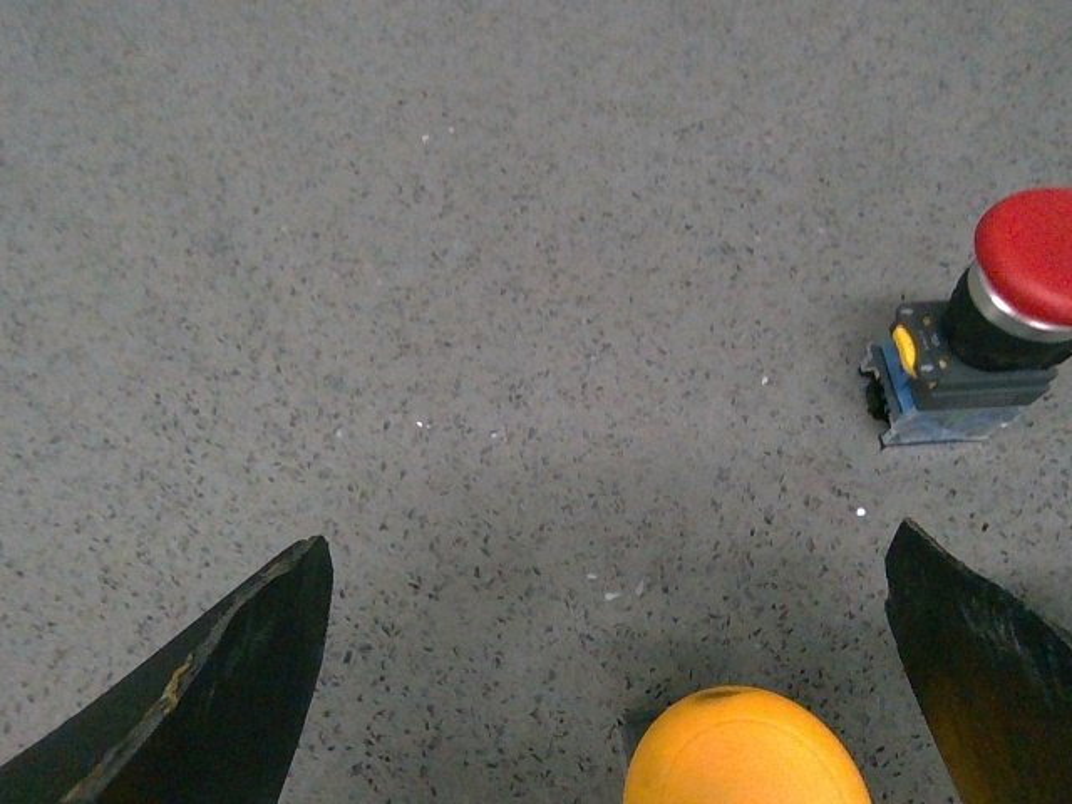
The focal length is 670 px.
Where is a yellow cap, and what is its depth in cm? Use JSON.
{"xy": [746, 751], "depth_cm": 10.2}
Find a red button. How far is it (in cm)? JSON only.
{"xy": [1019, 267], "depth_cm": 14.5}
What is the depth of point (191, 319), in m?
0.241
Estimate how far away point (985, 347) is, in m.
0.163
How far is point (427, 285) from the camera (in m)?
0.243
